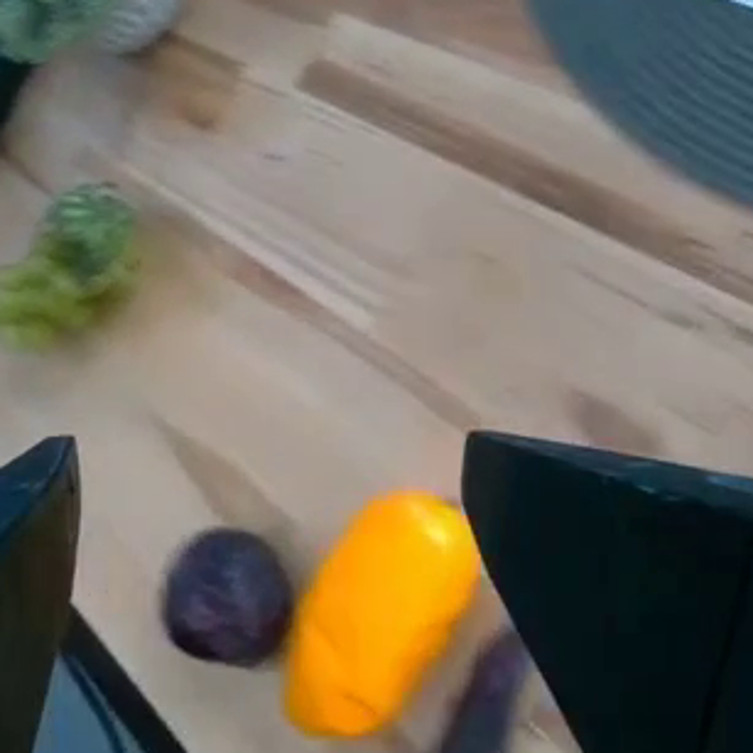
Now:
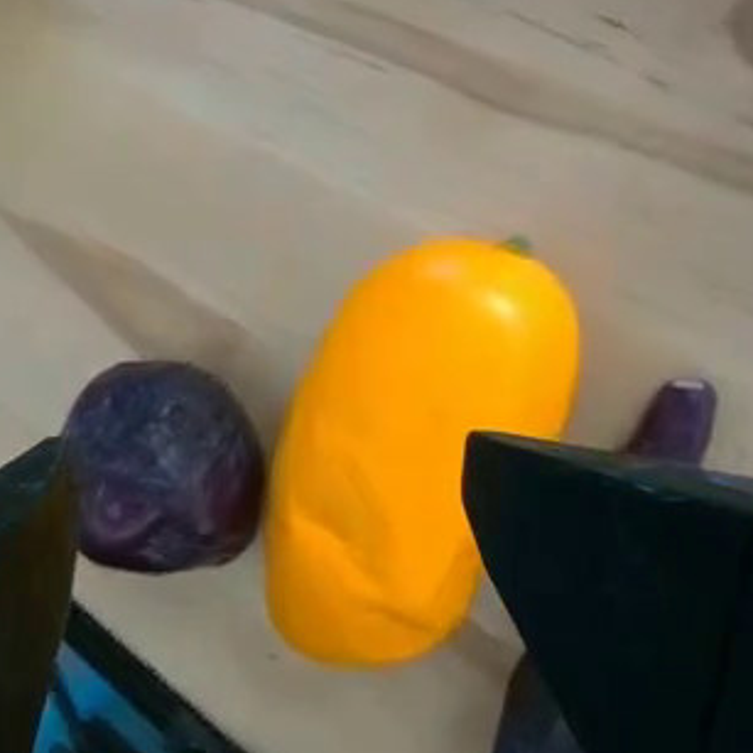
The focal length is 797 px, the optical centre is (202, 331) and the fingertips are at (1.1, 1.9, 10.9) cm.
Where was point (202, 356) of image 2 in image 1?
[266, 533]
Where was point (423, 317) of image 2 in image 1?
[398, 533]
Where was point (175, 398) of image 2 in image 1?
[245, 554]
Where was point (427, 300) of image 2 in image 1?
[402, 523]
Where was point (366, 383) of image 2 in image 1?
[361, 562]
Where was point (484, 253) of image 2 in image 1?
[435, 503]
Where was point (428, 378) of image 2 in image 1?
[395, 566]
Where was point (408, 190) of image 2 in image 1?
[404, 460]
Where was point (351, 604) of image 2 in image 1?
[334, 691]
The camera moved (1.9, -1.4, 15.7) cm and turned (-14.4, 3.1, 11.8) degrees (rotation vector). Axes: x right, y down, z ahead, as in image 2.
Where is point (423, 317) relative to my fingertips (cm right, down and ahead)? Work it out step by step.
Same point in image 1: (398, 533)
Lens distortion: small
Corrected for the turn = (398, 533) rotated by (14.4, -3.1, -11.8) degrees = (364, 291)
Parallax in x = 364 − 423 = -59 px
Pixels from centre = 364 − 202 = 162 px
Depth = (focal length × move right − pixels from centre × move ahead) / parallax = (797 × 1.9 − 162 × 15.7) / (-59) = (1514.3 − 2543.4) / (-59) = -1029.1 / (-59) = 17.4 cm
Right of the camera = (x − centre x) × depth / focal length = (423 − 202) × 17.4 / 797 = 4.8 cm
Down from the camera = (y − centre y) × depth / focal length = (317 − 331) × 17.4 / 797 = -0.3 cm
Offset = (right, down, depth) − fingertips = (4.8, -0.3, 17.4) − (1.1, 1.9, 10.9) = (3.7, -2.2, 6.5) cm
Between the fingers? no
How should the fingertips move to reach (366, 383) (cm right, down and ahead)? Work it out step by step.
Same point in image 1: (361, 562)
Lens distortion: small
Corrected for the turn = (361, 562) rotated by (14.4, -3.1, -11.8) degrees = (334, 325)
Parallax in y = 325 − 383 = -58 px
Pixels from centre = 325 − 331 = -6 px
Depth = (focal length × move down − pixels from centre × move ahead) / parallax = (797 × (-1.4) − (-6) × 15.7) / (-58) = (-1115.8 − (-94.2)) / (-58) = -1021.6 / (-58) = 17.6 cm
Right of the camera = (x − centre x) × depth / focal length = (366 − 202) × 17.6 / 797 = 3.6 cm
Down from the camera = (y − centre y) × depth / focal length = (383 − 331) × 17.6 / 797 = 1.1 cm
Offset = (right, down, depth) − fingertips = (3.6, 1.1, 17.6) − (1.1, 1.9, 10.9) = (2.5, -0.8, 6.7) cm
Between the fingers? no
